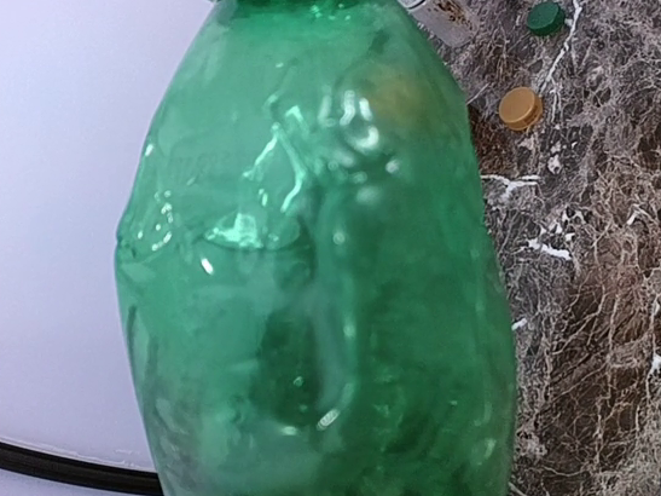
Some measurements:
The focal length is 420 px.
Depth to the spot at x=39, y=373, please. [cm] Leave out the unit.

45.5

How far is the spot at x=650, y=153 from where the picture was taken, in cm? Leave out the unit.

22.0

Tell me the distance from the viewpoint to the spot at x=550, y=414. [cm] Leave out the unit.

22.8

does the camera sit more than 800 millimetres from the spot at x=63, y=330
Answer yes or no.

no

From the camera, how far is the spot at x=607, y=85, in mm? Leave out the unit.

261

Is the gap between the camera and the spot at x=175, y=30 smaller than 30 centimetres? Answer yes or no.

no

